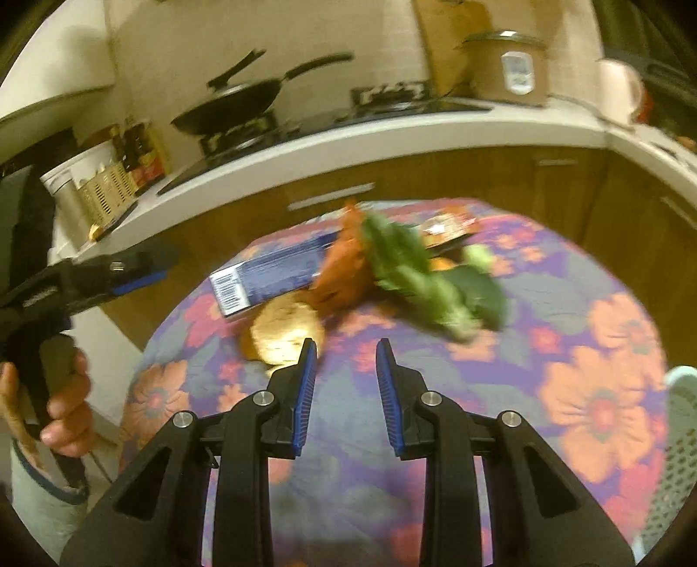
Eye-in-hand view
3D distance between the orange wrapper @ (344, 266) and point (433, 134) - 30.8 centimeters
point (174, 169) observed depth - 80.7 centimeters
black pan position in the image - (235, 105)
point (242, 196) → point (315, 161) length - 12.9 centimeters
